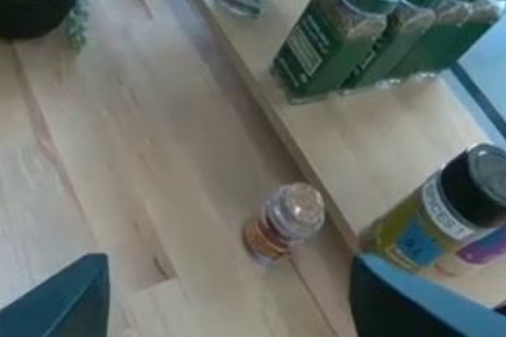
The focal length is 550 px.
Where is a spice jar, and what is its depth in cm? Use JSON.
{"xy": [290, 220], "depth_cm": 35.7}
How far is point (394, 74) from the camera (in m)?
0.457
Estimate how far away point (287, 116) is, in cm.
41.8
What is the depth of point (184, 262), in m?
0.378
